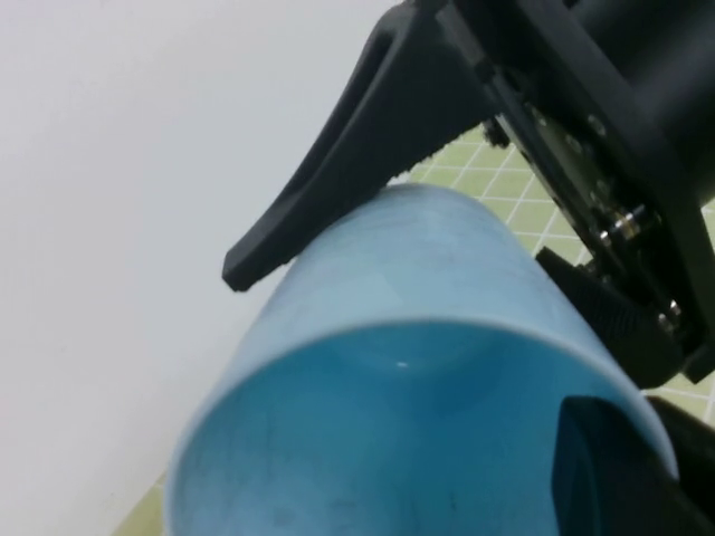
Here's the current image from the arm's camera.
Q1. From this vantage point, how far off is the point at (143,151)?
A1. 48.0 centimeters.

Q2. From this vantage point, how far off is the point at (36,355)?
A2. 45.8 centimeters.

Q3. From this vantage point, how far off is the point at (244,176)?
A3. 56.4 centimeters.

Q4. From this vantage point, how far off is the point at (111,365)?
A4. 51.0 centimeters.

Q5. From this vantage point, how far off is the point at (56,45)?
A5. 40.9 centimeters.

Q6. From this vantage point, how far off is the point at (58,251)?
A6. 45.0 centimeters.

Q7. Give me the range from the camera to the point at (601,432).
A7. 9.5 centimeters.

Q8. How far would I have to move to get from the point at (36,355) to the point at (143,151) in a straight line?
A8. 15.7 centimeters.

